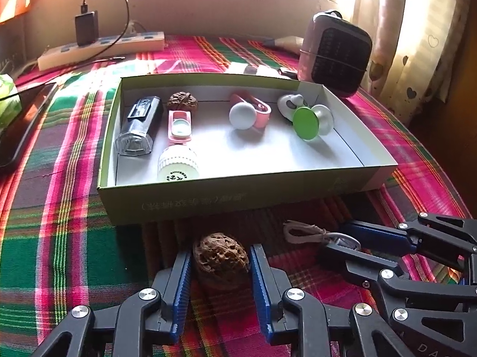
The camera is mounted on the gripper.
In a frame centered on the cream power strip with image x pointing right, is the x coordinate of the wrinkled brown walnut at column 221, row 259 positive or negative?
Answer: positive
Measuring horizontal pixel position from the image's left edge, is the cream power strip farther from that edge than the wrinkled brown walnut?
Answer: no
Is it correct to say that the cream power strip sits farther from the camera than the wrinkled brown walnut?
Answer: yes
